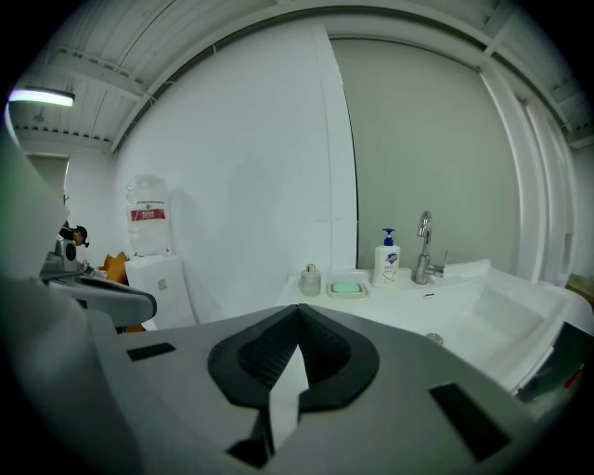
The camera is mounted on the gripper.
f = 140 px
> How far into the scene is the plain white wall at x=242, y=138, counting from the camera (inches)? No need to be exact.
23 in.
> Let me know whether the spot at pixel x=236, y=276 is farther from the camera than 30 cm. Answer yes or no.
Yes.
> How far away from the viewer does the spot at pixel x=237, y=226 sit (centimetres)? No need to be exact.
63 cm.
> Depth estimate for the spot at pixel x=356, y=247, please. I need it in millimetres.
525 mm.
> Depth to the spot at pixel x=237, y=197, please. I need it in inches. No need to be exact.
24 in.
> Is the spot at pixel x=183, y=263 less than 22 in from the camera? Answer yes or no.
No.
